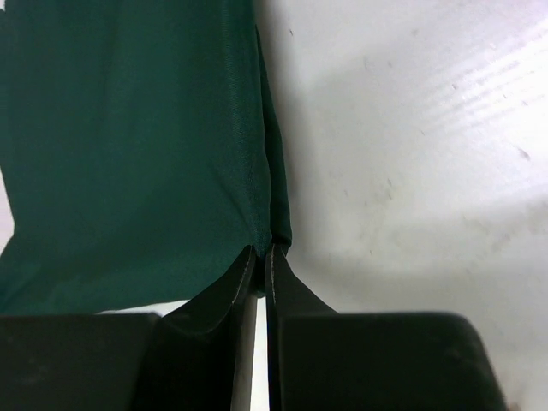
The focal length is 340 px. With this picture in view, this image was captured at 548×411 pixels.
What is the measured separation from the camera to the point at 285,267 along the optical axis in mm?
112

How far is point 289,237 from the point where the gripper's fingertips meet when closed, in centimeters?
2.9

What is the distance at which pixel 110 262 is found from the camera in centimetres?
27.5

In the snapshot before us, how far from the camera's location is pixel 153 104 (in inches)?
9.01

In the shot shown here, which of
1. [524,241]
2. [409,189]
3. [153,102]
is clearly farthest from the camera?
[153,102]

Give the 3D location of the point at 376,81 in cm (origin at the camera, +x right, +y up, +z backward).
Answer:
(4.5, 5.6, -15.0)

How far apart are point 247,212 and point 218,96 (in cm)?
7.0

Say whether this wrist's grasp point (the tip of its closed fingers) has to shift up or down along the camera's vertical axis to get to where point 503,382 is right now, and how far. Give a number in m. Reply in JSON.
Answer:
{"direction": "down", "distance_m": 0.050}

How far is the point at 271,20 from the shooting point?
179 mm

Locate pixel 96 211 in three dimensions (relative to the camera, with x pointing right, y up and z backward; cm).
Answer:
(-15.2, -0.3, -28.4)

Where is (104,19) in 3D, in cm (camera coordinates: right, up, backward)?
(-12.9, 14.1, -25.0)

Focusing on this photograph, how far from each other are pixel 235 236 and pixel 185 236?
0.042 meters

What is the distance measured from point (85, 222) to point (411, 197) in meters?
0.272

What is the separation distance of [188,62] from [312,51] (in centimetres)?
8.2

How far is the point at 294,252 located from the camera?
0.610ft

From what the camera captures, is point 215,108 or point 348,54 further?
point 215,108

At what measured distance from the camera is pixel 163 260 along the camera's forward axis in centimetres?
23.4

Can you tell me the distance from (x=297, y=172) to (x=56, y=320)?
0.153 m

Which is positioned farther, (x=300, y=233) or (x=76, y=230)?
(x=76, y=230)

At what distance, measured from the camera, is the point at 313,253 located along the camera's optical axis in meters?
0.179

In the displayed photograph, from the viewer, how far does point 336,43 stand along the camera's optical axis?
0.159 metres

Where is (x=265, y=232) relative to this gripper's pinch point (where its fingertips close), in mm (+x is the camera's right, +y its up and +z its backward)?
(1, 8, -6)

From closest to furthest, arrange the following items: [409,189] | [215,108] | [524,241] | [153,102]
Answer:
[524,241]
[409,189]
[215,108]
[153,102]

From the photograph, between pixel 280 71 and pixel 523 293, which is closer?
pixel 523 293

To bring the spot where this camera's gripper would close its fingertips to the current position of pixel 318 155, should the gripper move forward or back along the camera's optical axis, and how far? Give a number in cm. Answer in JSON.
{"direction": "forward", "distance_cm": 2.2}

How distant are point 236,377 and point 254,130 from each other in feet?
0.441

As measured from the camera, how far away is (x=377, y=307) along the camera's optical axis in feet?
0.531
